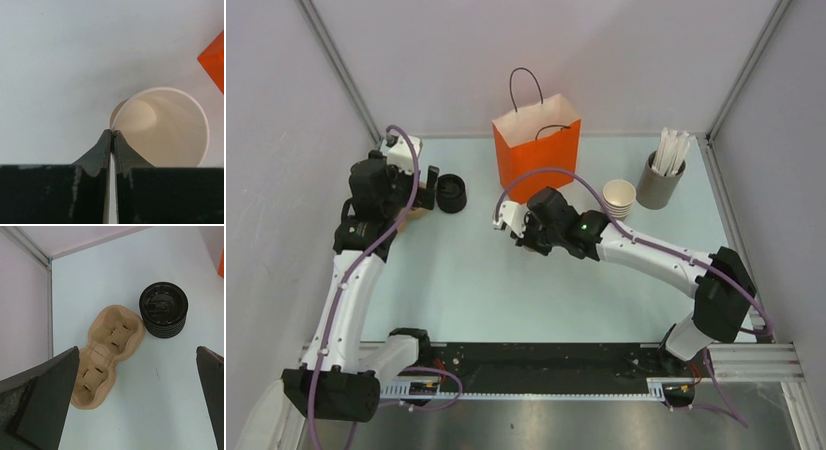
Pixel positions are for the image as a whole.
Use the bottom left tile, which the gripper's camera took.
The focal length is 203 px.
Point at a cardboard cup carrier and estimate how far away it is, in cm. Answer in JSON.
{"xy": [107, 357], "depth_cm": 39.4}
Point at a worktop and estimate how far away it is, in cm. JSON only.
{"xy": [204, 331], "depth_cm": 42.7}
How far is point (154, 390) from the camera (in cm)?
41.3
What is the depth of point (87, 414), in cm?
42.7
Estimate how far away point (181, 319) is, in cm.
36.3
